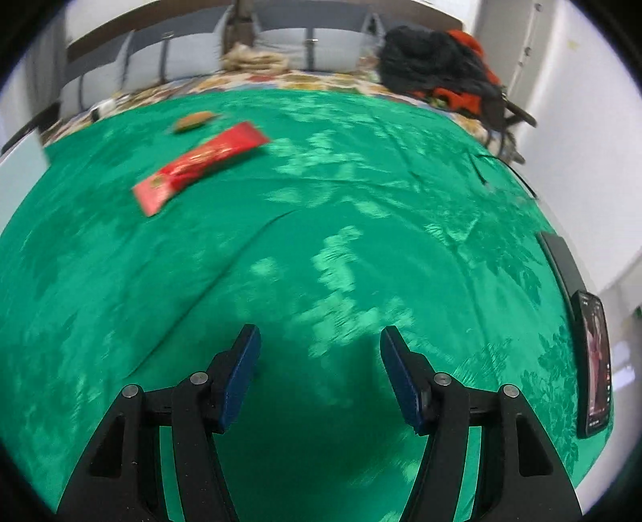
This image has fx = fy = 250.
[request] At what distance from the camera does the surface at (108, 285) appear?
1: 9.4 cm
2: 13.8 cm
3: 4.4 cm
4: 6.5 cm
[reply] 2: 13.8 cm
[request] Estimate the camera's range to the surface at (259, 153).
1: 38.2 cm
2: 25.0 cm
[reply] 2: 25.0 cm
[request] Along the viewing direction, how far away is the surface at (510, 132)?
1: 170.4 cm
2: 80.1 cm
3: 37.7 cm
4: 362.2 cm
[reply] 2: 80.1 cm
